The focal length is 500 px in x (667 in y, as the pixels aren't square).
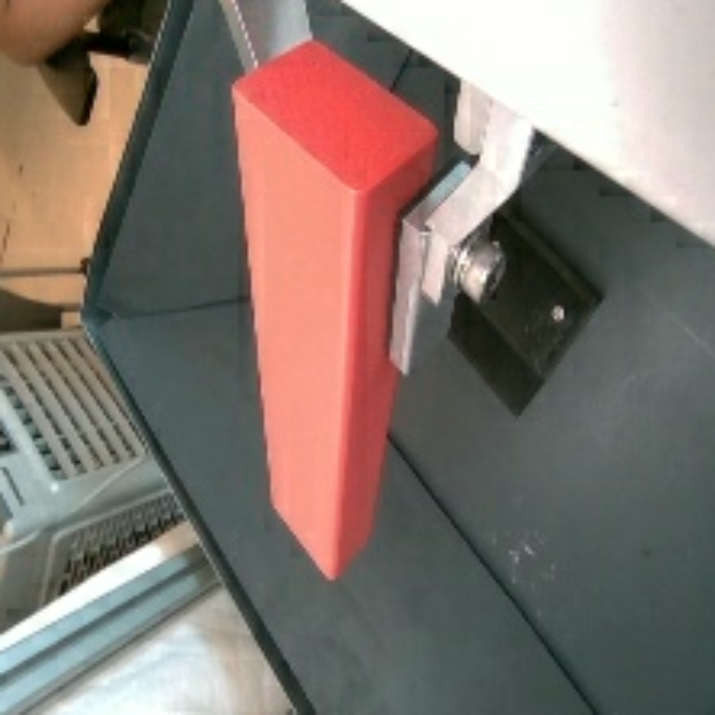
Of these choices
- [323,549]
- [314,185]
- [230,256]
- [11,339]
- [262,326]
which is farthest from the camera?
[11,339]

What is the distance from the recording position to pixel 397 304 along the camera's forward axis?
12.6 cm

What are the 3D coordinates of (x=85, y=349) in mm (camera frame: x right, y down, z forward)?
(-718, -16, 1286)

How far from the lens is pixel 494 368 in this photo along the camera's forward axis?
0.486m

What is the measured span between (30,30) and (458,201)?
0.908 meters

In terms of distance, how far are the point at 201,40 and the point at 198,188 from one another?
0.380 ft

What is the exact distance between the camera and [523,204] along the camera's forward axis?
1.618ft

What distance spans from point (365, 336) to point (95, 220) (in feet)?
6.858

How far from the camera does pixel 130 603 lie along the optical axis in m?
0.488

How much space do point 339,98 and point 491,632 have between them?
0.480m

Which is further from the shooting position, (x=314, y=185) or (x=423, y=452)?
(x=423, y=452)

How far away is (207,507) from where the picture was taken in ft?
1.746

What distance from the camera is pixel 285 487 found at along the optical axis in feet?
0.668

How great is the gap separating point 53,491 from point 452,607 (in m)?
0.794

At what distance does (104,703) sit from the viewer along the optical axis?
0.453 m

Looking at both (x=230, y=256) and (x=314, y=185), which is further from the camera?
(x=230, y=256)

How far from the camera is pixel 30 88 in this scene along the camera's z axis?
207.8 centimetres

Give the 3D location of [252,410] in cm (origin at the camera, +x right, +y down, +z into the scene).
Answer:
(-12.2, 4.7, 57.7)

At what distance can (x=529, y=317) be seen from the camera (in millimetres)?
490

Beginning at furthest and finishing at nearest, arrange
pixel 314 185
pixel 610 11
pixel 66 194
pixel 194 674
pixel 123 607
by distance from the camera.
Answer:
1. pixel 66 194
2. pixel 194 674
3. pixel 123 607
4. pixel 314 185
5. pixel 610 11

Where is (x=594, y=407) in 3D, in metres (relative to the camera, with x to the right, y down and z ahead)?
(0.218, 0.035, 0.473)

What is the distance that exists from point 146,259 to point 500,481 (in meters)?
0.444

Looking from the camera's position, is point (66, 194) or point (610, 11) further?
point (66, 194)
